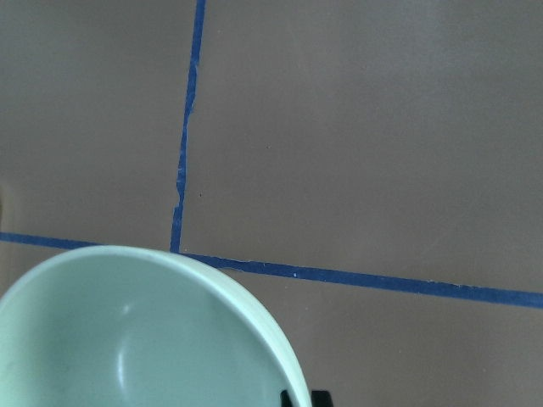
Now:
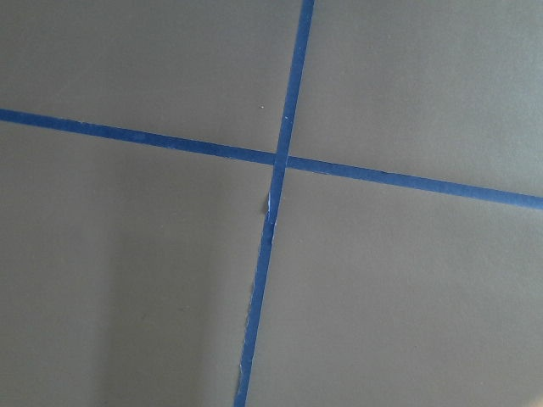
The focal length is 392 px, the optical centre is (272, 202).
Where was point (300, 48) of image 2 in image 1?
out of view
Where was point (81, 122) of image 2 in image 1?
[458, 284]
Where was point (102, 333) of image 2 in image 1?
out of view
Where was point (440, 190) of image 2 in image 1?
out of view
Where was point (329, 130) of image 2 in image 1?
out of view
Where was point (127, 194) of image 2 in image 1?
[530, 375]
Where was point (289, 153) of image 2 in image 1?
out of view
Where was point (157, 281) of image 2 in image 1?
out of view
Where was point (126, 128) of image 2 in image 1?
[519, 290]
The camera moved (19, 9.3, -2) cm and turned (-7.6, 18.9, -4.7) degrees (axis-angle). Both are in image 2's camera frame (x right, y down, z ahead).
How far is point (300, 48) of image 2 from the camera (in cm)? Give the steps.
Same point in image 1: out of view, so can't triangulate
Depth by eye ≈ 32.8 cm
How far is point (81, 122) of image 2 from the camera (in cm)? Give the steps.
Same point in image 1: (458, 284)
Lens distortion: small
With the camera's turn undone = (458, 284) rotated by (7.6, -18.9, 4.7) degrees = (310, 234)
Shift in x = 310 − 81 = 229 px
Pixels from centre = 310 − 272 = 38 px
Depth = (focal length × move right − pixels from centre × move ahead) / shift = (392 × 19 − 38 × (-2)) / 229 = (7448 − (-76)) / 229 = 7524 / 229 = 32.9 cm
